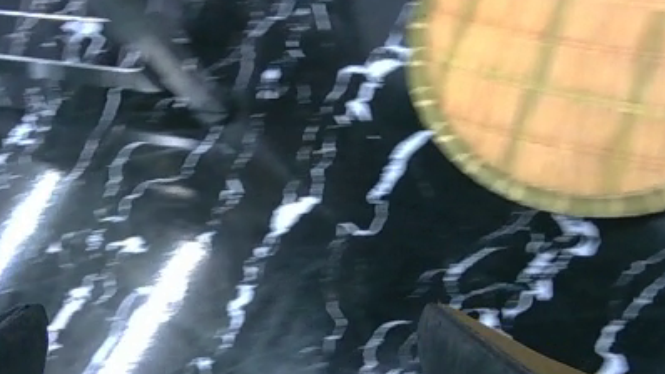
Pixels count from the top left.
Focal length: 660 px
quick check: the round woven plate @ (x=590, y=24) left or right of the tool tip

right

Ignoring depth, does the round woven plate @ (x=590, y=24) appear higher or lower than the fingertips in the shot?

higher

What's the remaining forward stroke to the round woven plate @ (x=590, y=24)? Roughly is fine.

21 centimeters

